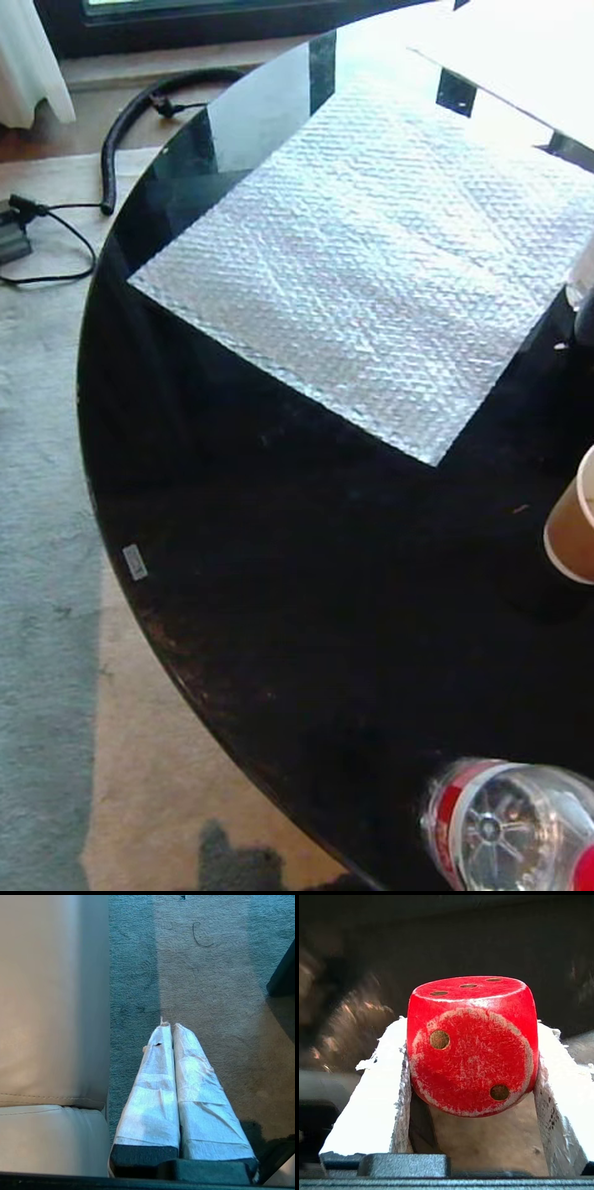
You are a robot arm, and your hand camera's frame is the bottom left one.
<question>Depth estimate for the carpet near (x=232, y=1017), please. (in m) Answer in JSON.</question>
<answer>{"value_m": 0.709}</answer>
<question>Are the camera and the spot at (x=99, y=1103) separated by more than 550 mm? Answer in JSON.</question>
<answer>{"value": false}</answer>
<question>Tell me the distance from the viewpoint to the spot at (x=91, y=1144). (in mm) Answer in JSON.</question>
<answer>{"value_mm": 283}</answer>
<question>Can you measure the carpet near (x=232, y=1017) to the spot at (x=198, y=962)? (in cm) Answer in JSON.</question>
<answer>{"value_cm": 19.1}</answer>
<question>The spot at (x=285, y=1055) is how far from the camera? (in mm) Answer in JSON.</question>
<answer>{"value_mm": 678}</answer>
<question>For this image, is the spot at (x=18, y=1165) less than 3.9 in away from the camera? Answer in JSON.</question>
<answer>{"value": false}</answer>
